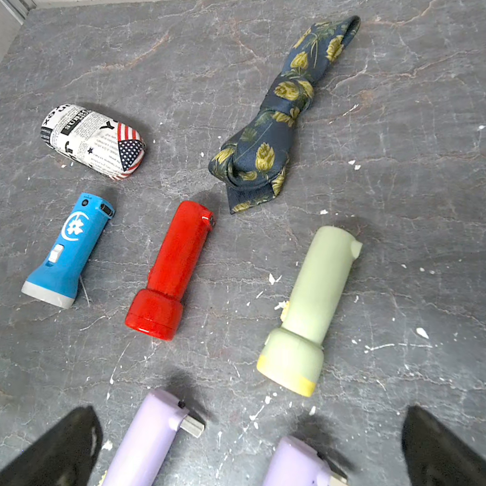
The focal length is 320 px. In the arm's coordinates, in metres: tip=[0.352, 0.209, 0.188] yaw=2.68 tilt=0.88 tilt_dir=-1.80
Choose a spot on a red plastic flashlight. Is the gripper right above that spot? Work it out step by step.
Red plastic flashlight: at (155, 312)
Spot straight below the gripper: (315, 396)
Offset right in the picture: about -0.127 m
Offset up in the picture: about 0.061 m
Picture right, in the arm's axes = (cos(yaw), sin(yaw)) = (cos(2.68), sin(2.68)) = (-0.895, 0.445)
Picture up, in the arm's axes = (-sin(yaw), cos(yaw)) = (-0.445, -0.895)
Move = offset right * picture right + offset up * picture up = -0.127 * (-0.895, 0.445) + 0.061 * (-0.445, -0.895) = (0.087, -0.111) m
Target = tip + move = (0.352, 0.209) + (0.087, -0.111) = (0.439, 0.098) m
Distance to move = sqrt(0.087^2 + (-0.111)^2) = 0.141 m
Lined up (within 0.02 m)? 0.141 >= 0.02, so no
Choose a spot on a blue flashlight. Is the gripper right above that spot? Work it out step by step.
Blue flashlight: at (51, 284)
Spot straight below the gripper: (315, 396)
Offset right in the picture: about -0.246 m
Offset up in the picture: about 0.091 m
Picture right, in the arm's axes = (cos(yaw), sin(yaw)) = (cos(2.68), sin(2.68)) = (-0.895, 0.445)
Picture up, in the arm's axes = (-sin(yaw), cos(yaw)) = (-0.445, -0.895)
Move = offset right * picture right + offset up * picture up = -0.246 * (-0.895, 0.445) + 0.091 * (-0.445, -0.895) = (0.180, -0.191) m
Target = tip + move = (0.352, 0.209) + (0.180, -0.191) = (0.532, 0.018) m
Distance to move = sqrt(0.180^2 + (-0.191)^2) = 0.262 m
Lined up (within 0.02 m)? 0.262 >= 0.02, so no
